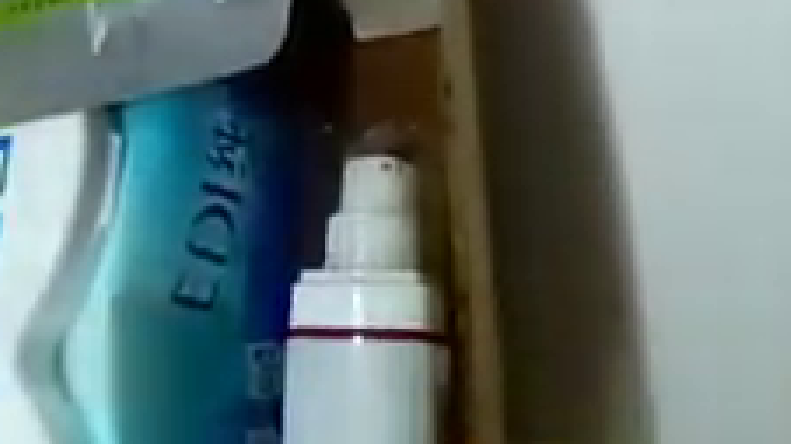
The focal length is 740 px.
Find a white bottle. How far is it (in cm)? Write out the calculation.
Position in the image: (362, 375)
Opposite edges: (288, 342), (442, 342)
Size in the image = 442 - 288 = 154 px
Physical size ≈ 2.8 cm
Depth = focal length * physical size / size in the image = 740 * 2.8 / 154 = 13.5 cm
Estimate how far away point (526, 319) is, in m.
0.159
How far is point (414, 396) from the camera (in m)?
0.126
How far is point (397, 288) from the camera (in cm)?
13.2
